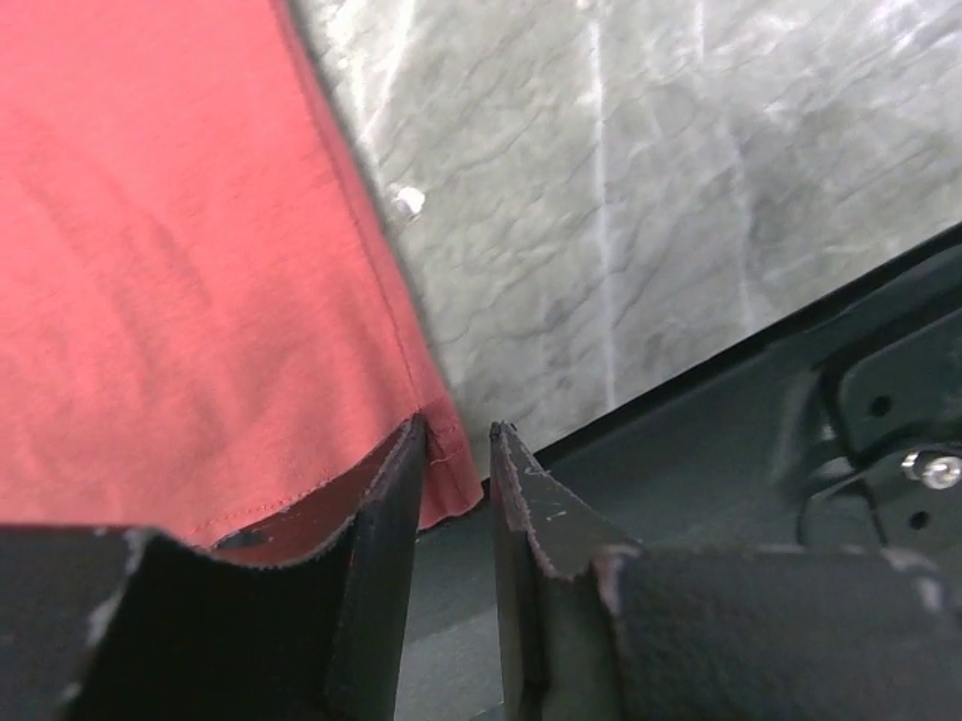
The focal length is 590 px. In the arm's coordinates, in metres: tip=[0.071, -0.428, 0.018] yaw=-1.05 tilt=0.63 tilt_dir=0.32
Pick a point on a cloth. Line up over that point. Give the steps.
Cloth: at (212, 344)
Where the gripper would land: (453, 428)
Offset right in the image ≈ -0.058 m
Offset up in the image ≈ 0.023 m
Image right, in the arm's axes = (cos(yaw), sin(yaw)) = (cos(-1.05), sin(-1.05)) = (0.498, -0.867)
Image up, in the arm's axes = (-sin(yaw), cos(yaw)) = (0.867, 0.498)
Move = offset right · image right + offset up · image up = -0.058 · (0.498, -0.867) + 0.023 · (0.867, 0.498) = (-0.009, 0.062) m
Target = tip + move = (0.071, -0.428) + (-0.009, 0.062) = (0.062, -0.366) m
Distance to move = √((-0.009)² + 0.062²) = 0.063 m
Lined up before the move (within 0.02 m)? 0.063 ≥ 0.02, so no
